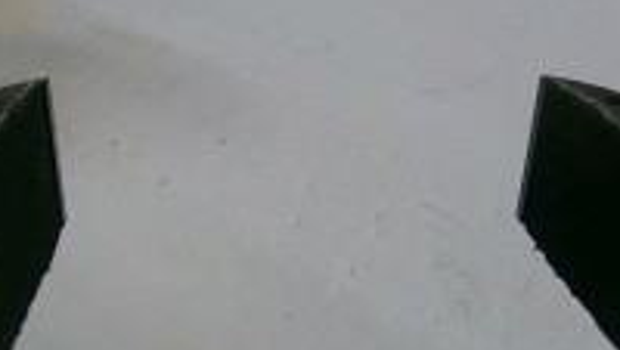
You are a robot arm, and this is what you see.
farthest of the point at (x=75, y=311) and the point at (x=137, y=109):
The point at (x=137, y=109).
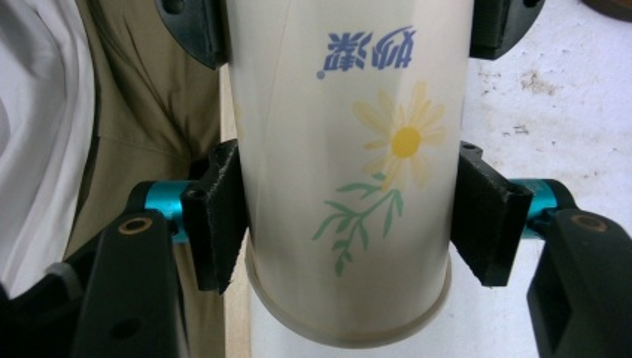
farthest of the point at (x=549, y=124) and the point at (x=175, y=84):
The point at (x=175, y=84).
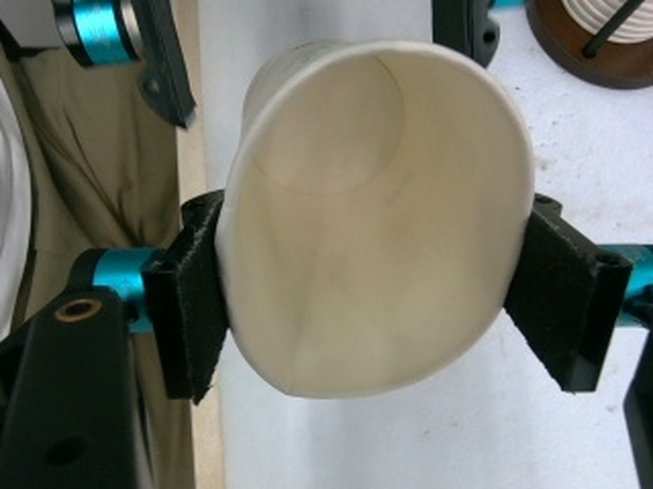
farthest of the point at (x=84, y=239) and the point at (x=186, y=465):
The point at (x=84, y=239).
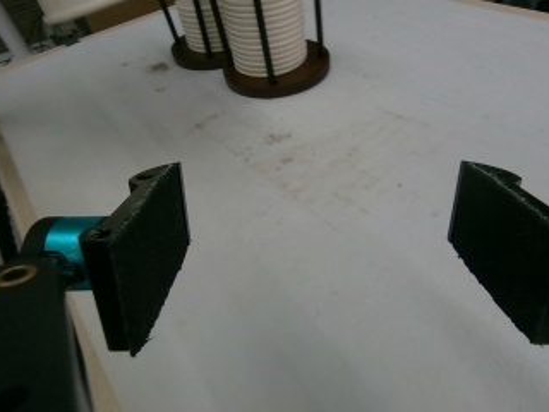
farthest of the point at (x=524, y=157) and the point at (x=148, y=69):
The point at (x=148, y=69).
